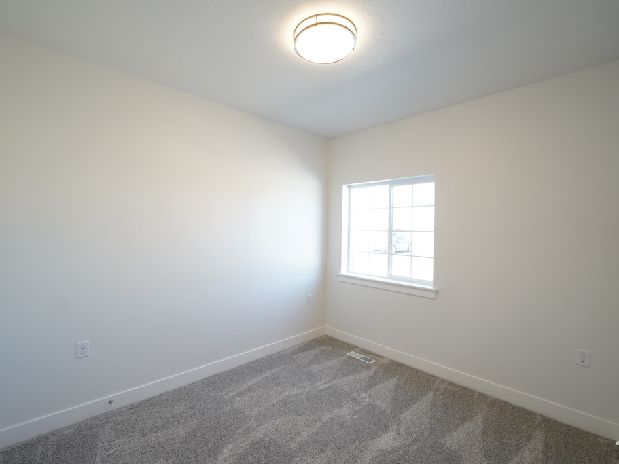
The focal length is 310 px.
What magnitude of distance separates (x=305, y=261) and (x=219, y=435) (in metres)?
2.03

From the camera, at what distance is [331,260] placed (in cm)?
392

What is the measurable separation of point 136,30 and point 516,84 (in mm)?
2726

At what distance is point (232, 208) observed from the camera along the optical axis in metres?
2.96

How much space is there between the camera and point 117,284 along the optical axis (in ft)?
7.40

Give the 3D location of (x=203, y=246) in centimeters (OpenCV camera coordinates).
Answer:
(-97, 13, 276)

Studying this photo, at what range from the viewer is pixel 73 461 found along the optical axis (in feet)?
5.67

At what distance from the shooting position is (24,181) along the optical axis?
1.87 m

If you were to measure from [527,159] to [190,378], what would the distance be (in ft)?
10.9

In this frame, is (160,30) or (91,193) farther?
(91,193)

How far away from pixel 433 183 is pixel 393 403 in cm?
204

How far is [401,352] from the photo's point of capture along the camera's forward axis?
320 cm

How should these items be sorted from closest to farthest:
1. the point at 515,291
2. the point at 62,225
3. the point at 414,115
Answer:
the point at 62,225 → the point at 515,291 → the point at 414,115

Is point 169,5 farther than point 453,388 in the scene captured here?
No

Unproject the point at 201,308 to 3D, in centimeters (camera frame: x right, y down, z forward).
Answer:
(-99, 70, 275)

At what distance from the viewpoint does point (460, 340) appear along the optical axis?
281cm

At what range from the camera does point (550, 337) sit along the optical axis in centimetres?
236

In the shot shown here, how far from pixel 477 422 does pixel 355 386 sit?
915 millimetres

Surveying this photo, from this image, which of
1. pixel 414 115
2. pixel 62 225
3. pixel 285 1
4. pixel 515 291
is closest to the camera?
pixel 285 1

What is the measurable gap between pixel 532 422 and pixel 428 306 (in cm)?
110

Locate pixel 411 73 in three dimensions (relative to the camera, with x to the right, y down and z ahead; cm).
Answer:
(74, -116, 227)

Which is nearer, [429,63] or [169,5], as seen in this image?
[169,5]

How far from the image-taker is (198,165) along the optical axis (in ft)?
8.90
